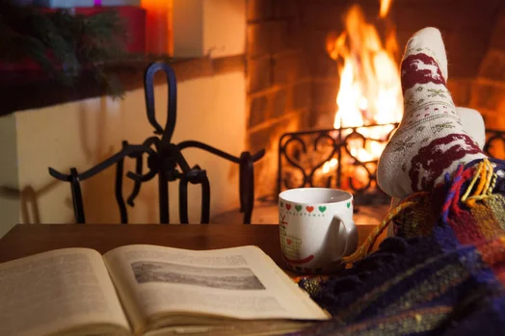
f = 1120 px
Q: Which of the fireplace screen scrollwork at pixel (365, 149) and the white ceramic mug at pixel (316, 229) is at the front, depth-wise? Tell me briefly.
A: The white ceramic mug is closer to the camera.
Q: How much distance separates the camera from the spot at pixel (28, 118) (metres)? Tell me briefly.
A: Close to 1.80 m.
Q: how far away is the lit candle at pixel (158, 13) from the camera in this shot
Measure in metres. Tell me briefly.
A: I'd say 2.35 m.
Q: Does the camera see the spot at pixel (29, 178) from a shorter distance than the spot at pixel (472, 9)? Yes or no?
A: Yes.
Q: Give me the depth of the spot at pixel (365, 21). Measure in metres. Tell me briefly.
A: It's roughly 2.71 m from the lens.
